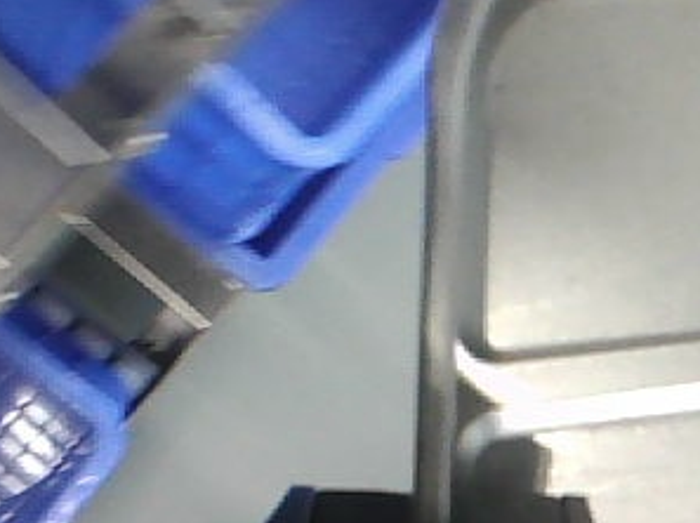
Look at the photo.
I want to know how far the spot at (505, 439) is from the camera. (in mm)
It's roughly 140 millimetres from the lens.
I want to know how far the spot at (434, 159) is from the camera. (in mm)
It's roughly 130 millimetres from the lens.
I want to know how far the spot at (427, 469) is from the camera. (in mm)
It's roughly 114 millimetres from the lens.
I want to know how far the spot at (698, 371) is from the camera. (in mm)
It's roughly 157 millimetres from the lens.
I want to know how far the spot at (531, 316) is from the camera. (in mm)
It's roughly 149 millimetres from the lens.
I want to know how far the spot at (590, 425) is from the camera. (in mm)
It's roughly 152 millimetres from the lens.
